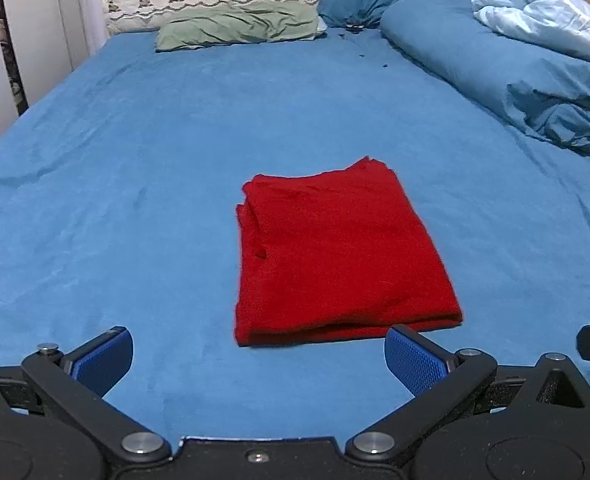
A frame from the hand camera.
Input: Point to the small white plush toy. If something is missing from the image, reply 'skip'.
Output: skip
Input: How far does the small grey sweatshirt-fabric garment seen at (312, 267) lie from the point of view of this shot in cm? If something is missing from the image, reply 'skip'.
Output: skip
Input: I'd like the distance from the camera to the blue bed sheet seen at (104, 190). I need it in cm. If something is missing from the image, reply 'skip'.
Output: 54.0 cm
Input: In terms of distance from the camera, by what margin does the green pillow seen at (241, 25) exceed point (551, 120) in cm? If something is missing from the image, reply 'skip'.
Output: 58.5 cm
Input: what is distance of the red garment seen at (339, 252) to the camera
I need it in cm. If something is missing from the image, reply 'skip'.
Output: 43.0 cm
